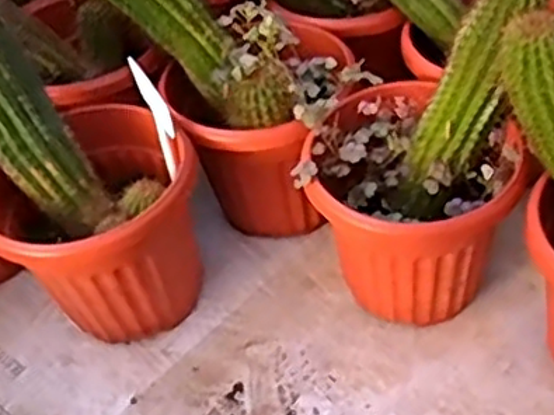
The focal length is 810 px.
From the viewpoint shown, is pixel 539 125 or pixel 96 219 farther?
pixel 96 219

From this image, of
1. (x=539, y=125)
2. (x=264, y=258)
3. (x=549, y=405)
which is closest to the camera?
(x=539, y=125)

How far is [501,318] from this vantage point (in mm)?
743

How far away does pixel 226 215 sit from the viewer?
865mm

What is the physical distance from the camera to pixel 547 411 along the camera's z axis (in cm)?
65.3

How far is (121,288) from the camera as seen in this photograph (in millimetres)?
705

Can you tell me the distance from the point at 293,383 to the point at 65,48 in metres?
0.421

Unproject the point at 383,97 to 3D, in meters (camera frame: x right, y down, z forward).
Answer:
(0.095, -0.097, 0.716)

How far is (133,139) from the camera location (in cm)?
81.5

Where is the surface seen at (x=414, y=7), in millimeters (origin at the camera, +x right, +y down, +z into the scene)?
(135, -195, 796)

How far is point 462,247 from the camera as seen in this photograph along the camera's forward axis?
64.8 cm

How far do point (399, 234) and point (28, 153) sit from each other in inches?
12.87

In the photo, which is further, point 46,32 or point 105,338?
point 46,32

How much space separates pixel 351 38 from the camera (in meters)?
0.830

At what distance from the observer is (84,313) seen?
0.748 m

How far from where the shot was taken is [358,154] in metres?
0.689

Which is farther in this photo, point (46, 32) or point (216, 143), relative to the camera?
point (46, 32)

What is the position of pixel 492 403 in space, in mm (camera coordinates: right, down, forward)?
(186, 169, 670)

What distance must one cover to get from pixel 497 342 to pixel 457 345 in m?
0.037

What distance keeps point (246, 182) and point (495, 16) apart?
29.6 centimetres

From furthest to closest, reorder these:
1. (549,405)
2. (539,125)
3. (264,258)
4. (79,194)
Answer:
(264,258)
(79,194)
(549,405)
(539,125)

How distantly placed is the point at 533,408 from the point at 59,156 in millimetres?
462

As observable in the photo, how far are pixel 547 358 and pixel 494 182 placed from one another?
6.74 inches
